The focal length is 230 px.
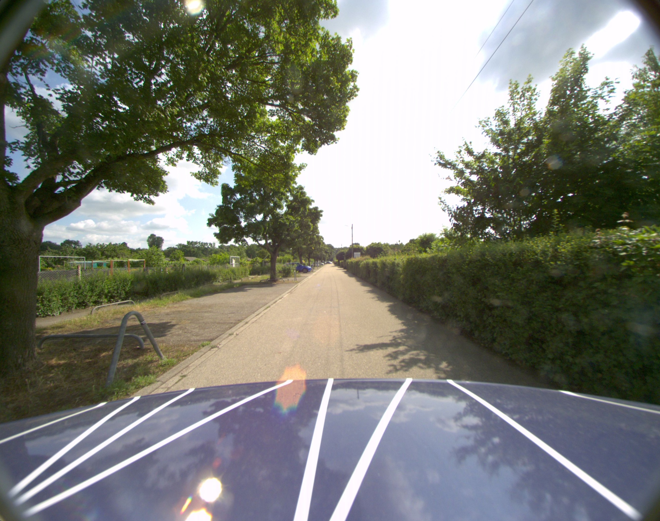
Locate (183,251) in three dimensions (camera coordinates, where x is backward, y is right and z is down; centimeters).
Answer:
(-5115, -3256, -250)

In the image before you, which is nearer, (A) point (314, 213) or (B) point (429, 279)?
(B) point (429, 279)

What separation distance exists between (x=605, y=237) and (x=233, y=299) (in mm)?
12039

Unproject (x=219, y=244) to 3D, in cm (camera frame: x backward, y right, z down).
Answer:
(-1546, -747, -121)

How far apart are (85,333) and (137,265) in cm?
3221

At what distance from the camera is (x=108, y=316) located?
7.47 metres

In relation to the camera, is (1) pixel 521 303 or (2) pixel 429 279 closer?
(1) pixel 521 303

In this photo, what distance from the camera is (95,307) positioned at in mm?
9047

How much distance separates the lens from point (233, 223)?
48.9ft

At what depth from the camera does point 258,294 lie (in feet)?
40.6

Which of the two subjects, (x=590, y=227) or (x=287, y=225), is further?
(x=287, y=225)

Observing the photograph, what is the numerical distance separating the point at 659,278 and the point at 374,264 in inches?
519

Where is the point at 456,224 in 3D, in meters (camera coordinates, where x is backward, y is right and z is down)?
(-5.70, 3.08, -0.95)

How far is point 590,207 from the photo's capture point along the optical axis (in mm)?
4928

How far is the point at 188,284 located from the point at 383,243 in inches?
1268

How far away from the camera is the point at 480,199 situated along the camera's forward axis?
579 centimetres

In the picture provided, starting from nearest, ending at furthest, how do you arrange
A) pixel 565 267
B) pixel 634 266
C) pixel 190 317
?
pixel 634 266, pixel 565 267, pixel 190 317

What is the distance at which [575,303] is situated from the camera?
8.57 feet

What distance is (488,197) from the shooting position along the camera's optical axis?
18.5 ft

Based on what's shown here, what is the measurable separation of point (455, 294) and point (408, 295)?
3.08m

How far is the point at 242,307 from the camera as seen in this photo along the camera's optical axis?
344 inches

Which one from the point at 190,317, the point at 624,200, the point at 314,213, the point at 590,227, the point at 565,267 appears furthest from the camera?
the point at 314,213

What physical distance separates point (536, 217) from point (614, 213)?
1.55m
